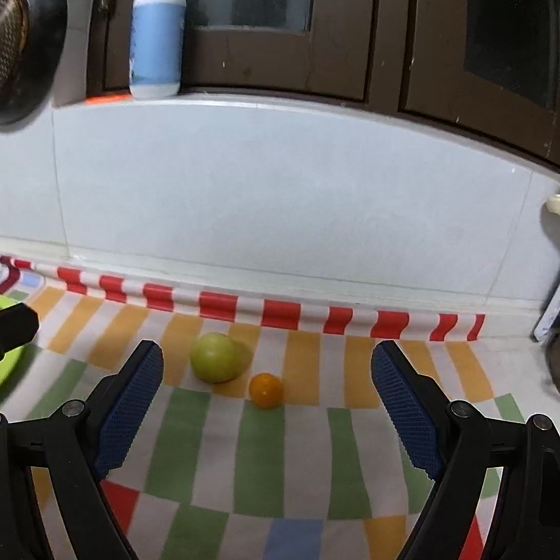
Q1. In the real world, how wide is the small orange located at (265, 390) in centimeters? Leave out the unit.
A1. 3.2

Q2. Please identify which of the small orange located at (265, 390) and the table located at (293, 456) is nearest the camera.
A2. table

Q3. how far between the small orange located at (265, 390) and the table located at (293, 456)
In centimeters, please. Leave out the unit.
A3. 6.5

